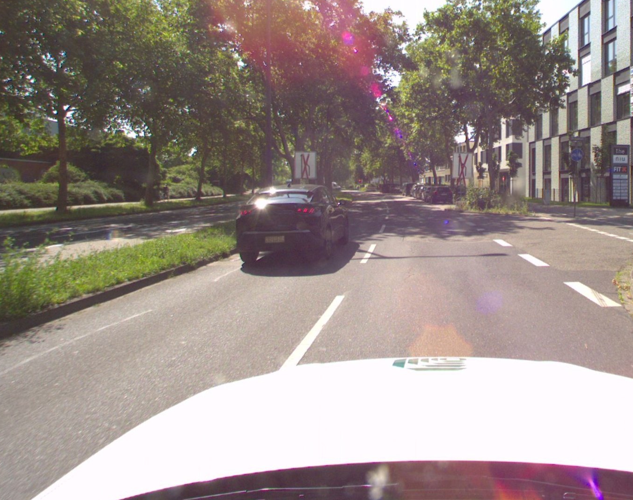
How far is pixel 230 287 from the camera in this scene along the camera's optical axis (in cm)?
793

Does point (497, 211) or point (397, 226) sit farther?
point (497, 211)

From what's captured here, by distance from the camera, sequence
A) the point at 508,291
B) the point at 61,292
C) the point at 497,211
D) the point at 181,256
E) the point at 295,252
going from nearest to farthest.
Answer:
the point at 508,291
the point at 61,292
the point at 295,252
the point at 181,256
the point at 497,211

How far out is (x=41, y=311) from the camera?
6654mm

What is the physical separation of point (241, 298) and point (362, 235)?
8320 millimetres

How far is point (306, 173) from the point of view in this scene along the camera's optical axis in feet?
89.4

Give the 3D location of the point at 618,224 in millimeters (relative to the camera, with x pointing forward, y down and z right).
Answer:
(15046, -800, 11288)

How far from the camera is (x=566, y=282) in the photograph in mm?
6526

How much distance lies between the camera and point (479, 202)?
2407 cm

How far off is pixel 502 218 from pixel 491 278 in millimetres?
13176

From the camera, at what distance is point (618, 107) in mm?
29871

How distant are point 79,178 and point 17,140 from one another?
18809 mm

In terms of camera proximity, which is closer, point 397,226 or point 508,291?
point 508,291

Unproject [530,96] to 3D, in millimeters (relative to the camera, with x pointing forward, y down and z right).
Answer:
(22704, -8413, 11909)

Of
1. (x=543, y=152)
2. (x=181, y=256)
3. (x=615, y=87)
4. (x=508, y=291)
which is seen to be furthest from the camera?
(x=543, y=152)

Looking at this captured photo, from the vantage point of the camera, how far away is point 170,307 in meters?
6.76

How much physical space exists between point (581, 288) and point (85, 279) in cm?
739

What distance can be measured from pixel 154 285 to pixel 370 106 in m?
27.1

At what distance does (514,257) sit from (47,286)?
25.4 feet

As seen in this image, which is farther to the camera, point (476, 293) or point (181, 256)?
point (181, 256)

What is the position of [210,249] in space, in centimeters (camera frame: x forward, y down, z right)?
(1131, -7, -225)

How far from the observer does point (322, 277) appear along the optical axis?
26.7 ft

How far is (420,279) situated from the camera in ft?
24.0
